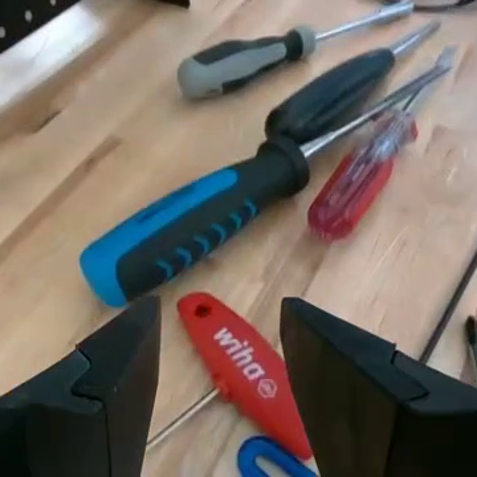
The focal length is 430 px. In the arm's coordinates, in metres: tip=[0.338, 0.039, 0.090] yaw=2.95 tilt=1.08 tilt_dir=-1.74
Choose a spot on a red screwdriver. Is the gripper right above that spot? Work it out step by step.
Red screwdriver: pixel (247, 371)
Going straight down, the gripper lands at: (214, 433)
Offset right in the picture ~ 0.014 m
Offset up in the picture ~ 0.018 m
Picture right, in the arm's axes = (cos(yaw), sin(yaw)) = (cos(2.95), sin(2.95)) = (-0.982, 0.190)
Picture up, in the arm's axes = (-sin(yaw), cos(yaw)) = (-0.190, -0.982)
Move = offset right * picture right + offset up * picture up = 0.014 * (-0.982, 0.190) + 0.018 * (-0.190, -0.982) = (-0.017, -0.015) m
Goal = tip + move = (0.338, 0.039) + (-0.017, -0.015) = (0.321, 0.024) m
Distance to move = sqrt((-0.017)**2 + (-0.015)**2) = 0.023 m
Lined up (within 0.02 m)? 0.023 >= 0.02, so no
